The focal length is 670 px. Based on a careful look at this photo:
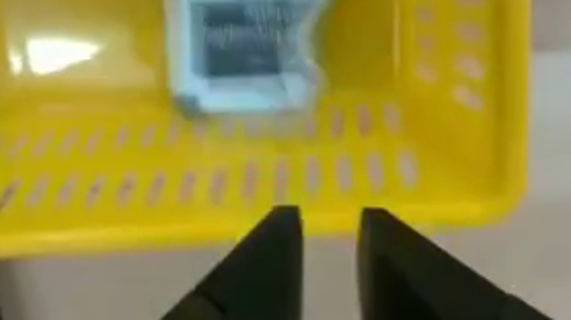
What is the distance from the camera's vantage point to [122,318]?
216mm

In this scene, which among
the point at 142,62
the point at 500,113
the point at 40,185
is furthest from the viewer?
the point at 142,62

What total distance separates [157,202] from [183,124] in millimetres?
33

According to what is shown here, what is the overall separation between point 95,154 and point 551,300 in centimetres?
14.4

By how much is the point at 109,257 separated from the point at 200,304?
5.66 inches

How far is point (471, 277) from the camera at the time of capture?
0.081 metres

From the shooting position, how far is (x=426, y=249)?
90 millimetres

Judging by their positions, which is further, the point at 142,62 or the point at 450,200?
the point at 142,62

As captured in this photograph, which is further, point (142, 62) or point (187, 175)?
point (142, 62)

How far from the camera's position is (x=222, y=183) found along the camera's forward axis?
150 millimetres

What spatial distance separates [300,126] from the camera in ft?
0.556

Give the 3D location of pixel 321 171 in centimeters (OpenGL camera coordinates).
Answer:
(0.8, -0.2, -15.1)

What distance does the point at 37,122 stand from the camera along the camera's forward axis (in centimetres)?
18.2

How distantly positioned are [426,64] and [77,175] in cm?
8.9

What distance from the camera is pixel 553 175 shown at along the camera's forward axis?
0.194 metres

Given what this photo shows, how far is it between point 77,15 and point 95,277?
0.275ft

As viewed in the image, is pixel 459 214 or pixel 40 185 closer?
pixel 459 214

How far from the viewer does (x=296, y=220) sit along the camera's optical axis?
101 millimetres

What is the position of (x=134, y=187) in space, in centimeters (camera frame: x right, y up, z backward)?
(-3.5, -0.6, -15.3)

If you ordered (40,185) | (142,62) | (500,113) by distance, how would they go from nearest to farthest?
(500,113), (40,185), (142,62)

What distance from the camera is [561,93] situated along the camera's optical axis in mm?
185

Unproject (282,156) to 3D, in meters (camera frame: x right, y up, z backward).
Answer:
(-0.001, 0.001, -0.158)

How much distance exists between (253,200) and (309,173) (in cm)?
1.6
